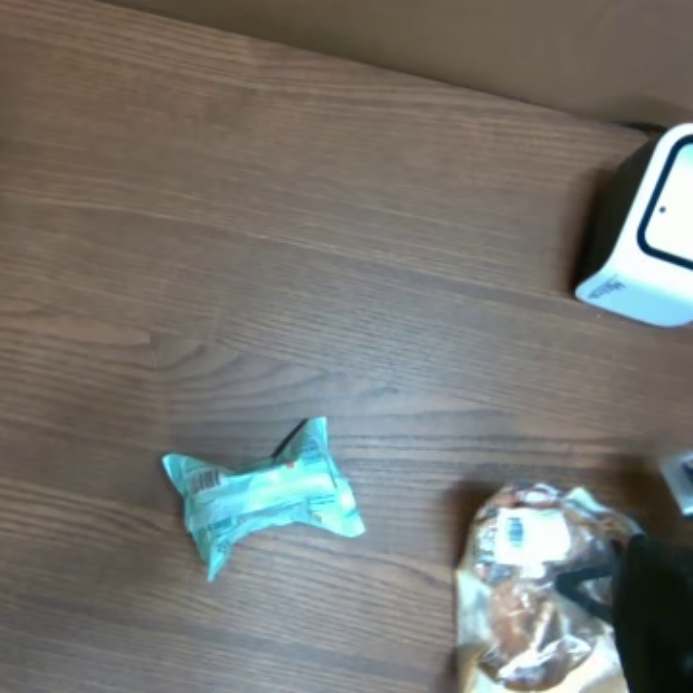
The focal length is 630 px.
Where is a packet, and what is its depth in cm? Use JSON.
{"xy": [287, 489], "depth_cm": 40.6}
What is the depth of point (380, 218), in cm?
48.8
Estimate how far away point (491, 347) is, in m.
0.478
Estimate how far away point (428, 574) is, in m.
0.448
